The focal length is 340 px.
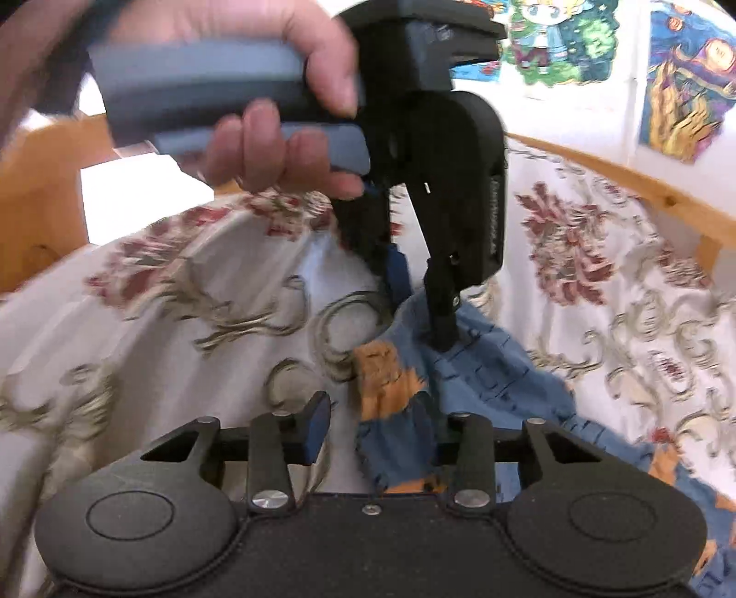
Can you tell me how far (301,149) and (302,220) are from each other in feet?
0.338

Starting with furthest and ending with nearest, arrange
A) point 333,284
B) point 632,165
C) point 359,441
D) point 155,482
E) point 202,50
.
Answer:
point 632,165 → point 333,284 → point 359,441 → point 202,50 → point 155,482

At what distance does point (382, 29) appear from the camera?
0.309 feet

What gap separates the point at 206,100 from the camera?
0.294 ft

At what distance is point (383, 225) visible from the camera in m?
0.197

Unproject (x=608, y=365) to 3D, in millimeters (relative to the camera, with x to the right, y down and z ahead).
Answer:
(224, 45, 269)

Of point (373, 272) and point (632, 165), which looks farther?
point (632, 165)

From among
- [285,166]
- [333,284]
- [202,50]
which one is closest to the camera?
[202,50]

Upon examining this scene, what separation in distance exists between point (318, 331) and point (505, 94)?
0.702 m

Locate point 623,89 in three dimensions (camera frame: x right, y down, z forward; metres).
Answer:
(0.488, -0.445, 0.418)

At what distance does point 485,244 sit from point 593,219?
34.3cm

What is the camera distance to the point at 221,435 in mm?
87

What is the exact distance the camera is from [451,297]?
17.7 cm

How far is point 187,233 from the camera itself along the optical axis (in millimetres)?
197

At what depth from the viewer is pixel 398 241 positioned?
255 millimetres

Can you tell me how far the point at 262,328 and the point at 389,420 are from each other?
79mm

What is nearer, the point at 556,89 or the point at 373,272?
the point at 373,272

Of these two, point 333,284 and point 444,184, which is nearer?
point 444,184

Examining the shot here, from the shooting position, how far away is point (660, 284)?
0.357 m

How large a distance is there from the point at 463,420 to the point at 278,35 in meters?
0.151

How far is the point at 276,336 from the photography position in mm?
169

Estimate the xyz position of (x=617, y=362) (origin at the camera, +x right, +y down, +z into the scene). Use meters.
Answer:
(0.236, 0.044, 0.270)

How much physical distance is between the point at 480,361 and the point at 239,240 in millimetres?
163
